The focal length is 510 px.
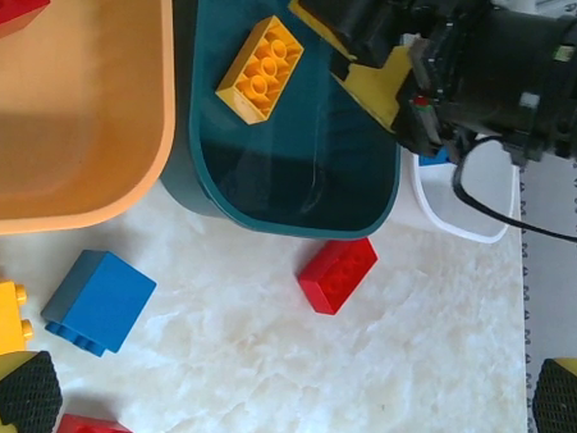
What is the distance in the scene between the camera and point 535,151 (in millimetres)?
215

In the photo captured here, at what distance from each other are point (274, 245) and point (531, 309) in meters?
0.50

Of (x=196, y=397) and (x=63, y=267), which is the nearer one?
(x=63, y=267)

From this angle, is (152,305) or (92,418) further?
(152,305)

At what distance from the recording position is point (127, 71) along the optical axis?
0.24 metres

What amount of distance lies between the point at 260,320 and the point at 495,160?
0.928 feet

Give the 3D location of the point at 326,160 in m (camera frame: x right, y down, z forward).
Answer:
(0.029, -0.042, 0.375)

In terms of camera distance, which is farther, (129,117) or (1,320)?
(129,117)

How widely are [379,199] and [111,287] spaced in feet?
0.59

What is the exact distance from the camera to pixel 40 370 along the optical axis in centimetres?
9.0

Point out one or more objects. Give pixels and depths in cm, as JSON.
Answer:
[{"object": "red brick", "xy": [338, 273], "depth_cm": 36.3}, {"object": "orange bowl", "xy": [85, 179], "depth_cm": 24.7}]

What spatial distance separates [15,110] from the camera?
239mm

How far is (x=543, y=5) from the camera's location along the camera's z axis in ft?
2.23

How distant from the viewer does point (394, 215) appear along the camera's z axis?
0.41 m

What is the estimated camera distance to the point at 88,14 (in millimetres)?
259

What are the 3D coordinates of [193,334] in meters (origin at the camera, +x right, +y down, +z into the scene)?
(-0.057, 0.071, 0.307)

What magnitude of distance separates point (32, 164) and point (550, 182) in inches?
25.60

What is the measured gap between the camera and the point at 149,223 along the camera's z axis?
11.38 inches
